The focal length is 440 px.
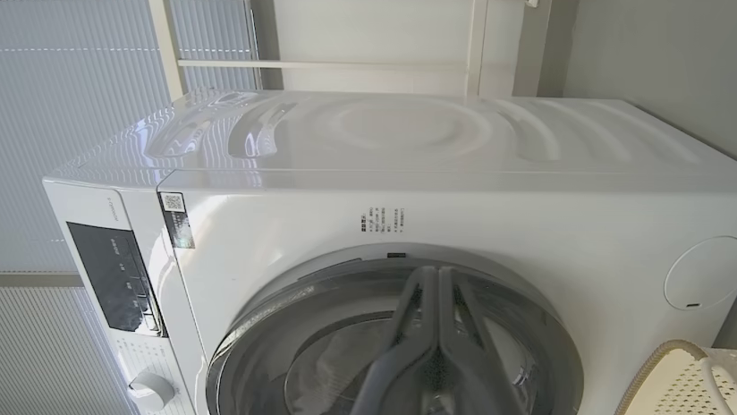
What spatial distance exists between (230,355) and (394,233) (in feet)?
0.719

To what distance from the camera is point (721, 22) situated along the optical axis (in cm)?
53.0

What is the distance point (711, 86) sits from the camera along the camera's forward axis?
1.809 ft

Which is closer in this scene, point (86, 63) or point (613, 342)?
point (613, 342)

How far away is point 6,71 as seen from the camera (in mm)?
1185

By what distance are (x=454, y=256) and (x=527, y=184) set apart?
0.105 metres

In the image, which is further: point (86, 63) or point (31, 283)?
point (31, 283)

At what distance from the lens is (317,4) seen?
108.0 cm

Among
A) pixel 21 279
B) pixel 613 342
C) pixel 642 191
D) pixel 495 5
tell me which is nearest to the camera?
pixel 642 191

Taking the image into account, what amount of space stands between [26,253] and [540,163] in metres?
1.527

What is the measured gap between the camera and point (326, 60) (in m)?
1.137

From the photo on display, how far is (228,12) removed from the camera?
108.3 cm

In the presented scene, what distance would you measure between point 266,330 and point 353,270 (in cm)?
12.3

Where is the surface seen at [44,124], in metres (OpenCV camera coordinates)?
(-0.846, -0.218, 1.236)

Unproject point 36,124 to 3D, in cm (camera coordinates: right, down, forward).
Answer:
(-86.7, -21.8, 123.7)

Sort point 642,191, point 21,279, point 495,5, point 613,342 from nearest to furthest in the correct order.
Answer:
point 642,191, point 613,342, point 495,5, point 21,279

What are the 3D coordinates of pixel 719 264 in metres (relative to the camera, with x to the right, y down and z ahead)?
(0.400, 0.065, 0.448)

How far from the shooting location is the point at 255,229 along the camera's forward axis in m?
0.458

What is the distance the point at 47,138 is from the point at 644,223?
55.88 inches

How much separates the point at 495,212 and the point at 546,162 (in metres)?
0.100

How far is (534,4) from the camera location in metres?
0.991

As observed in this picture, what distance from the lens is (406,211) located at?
43.8 cm

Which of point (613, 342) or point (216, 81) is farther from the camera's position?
point (216, 81)
